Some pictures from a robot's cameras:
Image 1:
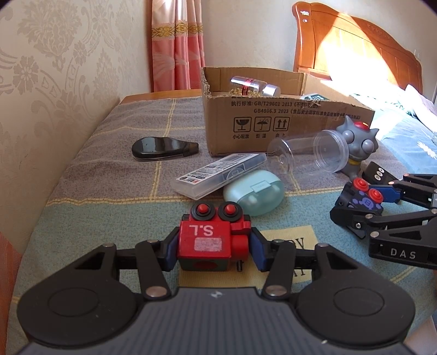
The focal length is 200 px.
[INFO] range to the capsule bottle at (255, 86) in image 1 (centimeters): 32.9
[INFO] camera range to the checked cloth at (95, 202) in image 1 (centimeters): 19.2
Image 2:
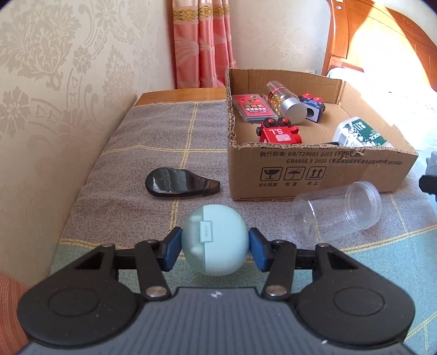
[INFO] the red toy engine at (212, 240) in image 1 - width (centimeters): 4.7
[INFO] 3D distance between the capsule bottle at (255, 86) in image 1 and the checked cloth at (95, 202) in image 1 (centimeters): 31.0
